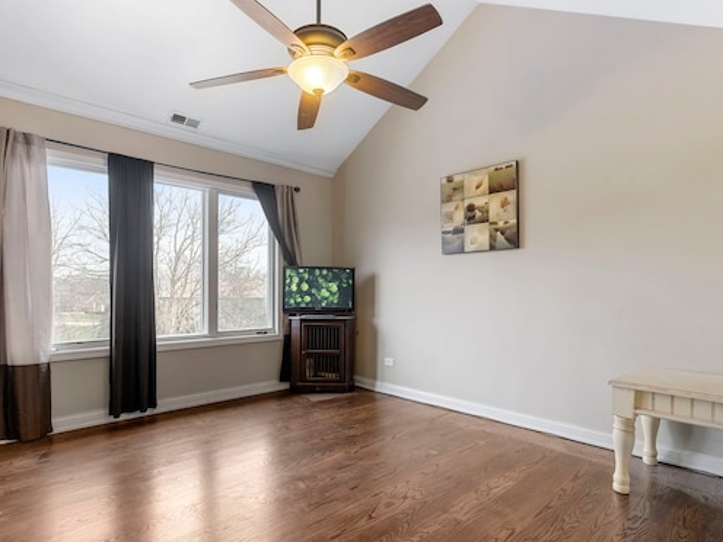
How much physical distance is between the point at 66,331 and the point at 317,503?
2.77 m

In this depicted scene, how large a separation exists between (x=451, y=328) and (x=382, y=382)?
1166mm

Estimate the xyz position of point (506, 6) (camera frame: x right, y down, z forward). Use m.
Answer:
(1.29, -2.37, 4.01)

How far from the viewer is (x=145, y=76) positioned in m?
3.64

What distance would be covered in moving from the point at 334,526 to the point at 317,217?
403 centimetres

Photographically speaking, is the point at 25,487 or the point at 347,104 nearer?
the point at 25,487

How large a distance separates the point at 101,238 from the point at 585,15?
4.49 metres

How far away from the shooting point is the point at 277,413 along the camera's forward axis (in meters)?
4.09

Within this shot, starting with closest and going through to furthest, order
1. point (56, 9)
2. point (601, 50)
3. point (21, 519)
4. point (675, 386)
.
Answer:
point (21, 519) → point (675, 386) → point (56, 9) → point (601, 50)

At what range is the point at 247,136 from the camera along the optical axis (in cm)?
466

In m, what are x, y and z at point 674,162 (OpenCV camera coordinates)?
(2.16, -0.75, 3.13)

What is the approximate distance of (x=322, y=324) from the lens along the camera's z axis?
4906mm

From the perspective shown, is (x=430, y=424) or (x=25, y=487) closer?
(x=25, y=487)

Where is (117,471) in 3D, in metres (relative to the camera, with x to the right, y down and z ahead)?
(-1.64, 1.34, 2.70)

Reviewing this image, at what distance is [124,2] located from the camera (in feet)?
9.99

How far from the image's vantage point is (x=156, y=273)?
4.15 metres

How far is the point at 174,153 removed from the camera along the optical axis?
4291 mm

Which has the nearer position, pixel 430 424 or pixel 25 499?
pixel 25 499

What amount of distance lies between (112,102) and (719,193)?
4.74m

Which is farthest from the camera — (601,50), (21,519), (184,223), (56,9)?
(184,223)

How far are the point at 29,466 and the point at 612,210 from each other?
15.1 ft

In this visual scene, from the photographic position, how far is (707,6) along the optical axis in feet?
9.15

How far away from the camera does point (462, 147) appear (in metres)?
4.32
